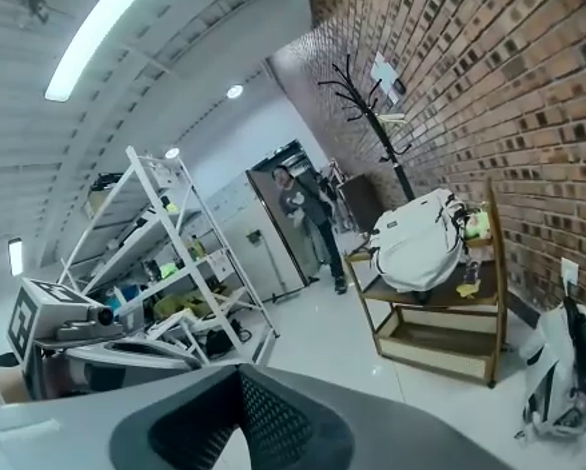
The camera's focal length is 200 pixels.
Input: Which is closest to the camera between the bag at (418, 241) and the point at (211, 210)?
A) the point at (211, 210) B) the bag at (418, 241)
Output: B
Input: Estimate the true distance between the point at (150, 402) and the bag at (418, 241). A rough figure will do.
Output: 3 ft
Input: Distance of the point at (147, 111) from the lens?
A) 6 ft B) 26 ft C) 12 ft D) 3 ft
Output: A
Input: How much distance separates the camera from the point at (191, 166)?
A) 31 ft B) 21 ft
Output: B
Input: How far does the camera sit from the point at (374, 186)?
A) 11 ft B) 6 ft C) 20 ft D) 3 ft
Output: A
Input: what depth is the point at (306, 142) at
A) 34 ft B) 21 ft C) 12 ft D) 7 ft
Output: B
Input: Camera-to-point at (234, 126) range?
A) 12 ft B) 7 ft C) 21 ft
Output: C
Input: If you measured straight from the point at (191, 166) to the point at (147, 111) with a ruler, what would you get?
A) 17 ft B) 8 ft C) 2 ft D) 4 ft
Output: A
